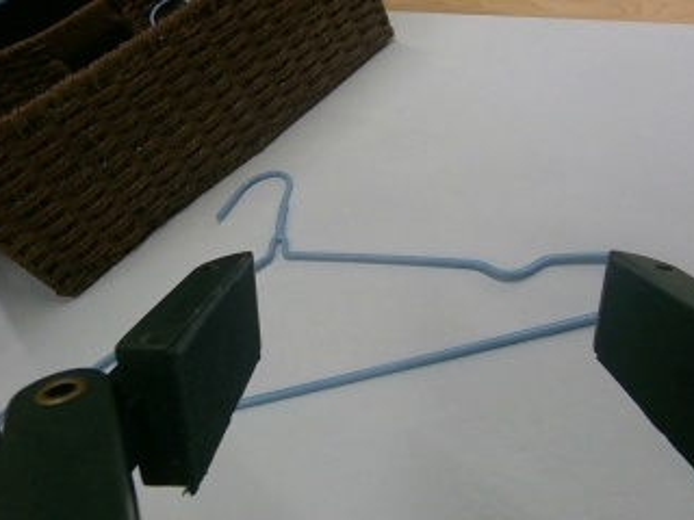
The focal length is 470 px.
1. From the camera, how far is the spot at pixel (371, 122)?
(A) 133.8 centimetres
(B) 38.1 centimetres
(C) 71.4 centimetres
B
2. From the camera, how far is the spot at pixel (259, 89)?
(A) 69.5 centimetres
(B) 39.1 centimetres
B
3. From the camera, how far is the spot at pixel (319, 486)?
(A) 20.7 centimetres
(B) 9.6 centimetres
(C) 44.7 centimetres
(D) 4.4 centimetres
A
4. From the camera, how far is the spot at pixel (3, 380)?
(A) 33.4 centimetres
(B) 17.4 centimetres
A
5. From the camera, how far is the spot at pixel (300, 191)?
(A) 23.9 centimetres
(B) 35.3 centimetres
B
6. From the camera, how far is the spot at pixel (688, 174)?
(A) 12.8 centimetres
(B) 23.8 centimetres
B
